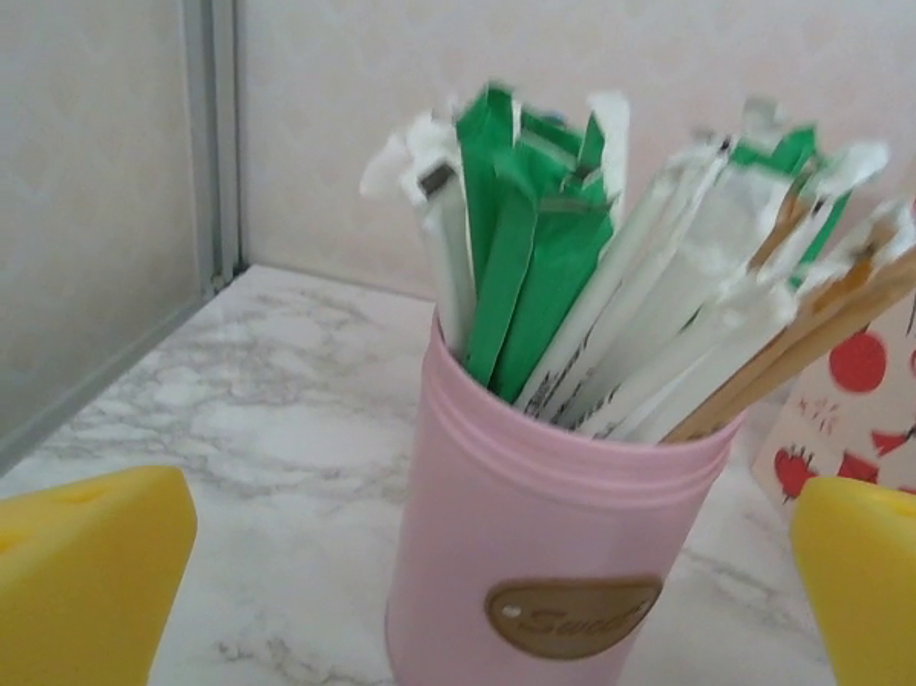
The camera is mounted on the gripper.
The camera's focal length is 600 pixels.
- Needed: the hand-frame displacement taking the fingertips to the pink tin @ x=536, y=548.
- right 12 millimeters / down 68 millimeters / forward 47 millimeters
